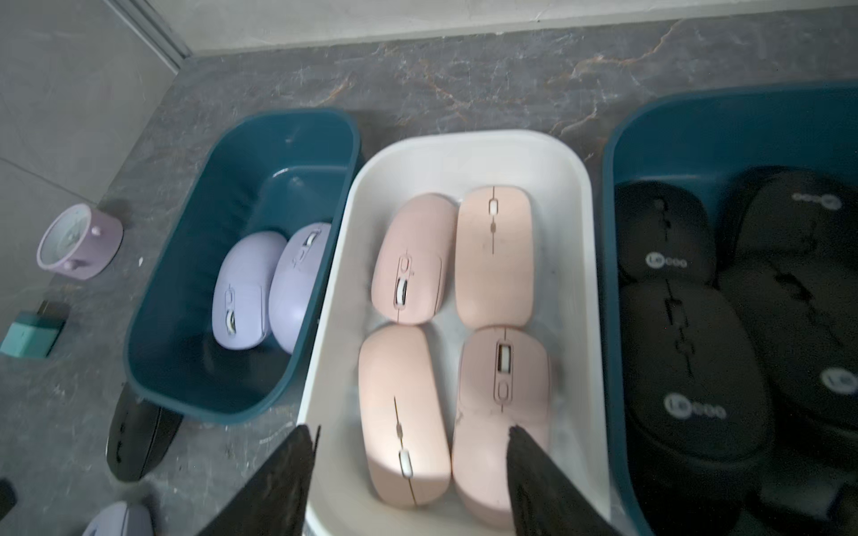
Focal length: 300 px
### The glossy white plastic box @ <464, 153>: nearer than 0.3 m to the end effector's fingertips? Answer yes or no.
Yes.

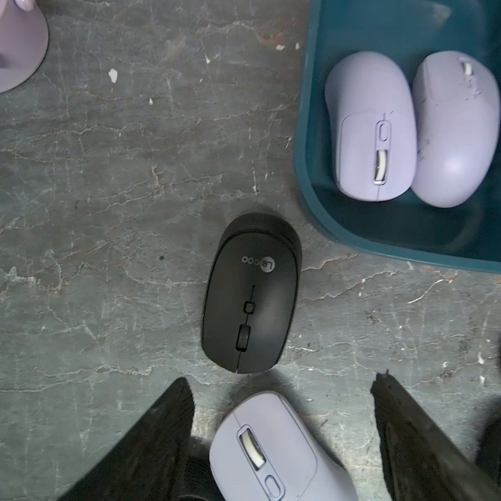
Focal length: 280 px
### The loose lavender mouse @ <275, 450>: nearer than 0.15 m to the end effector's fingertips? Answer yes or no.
Yes.

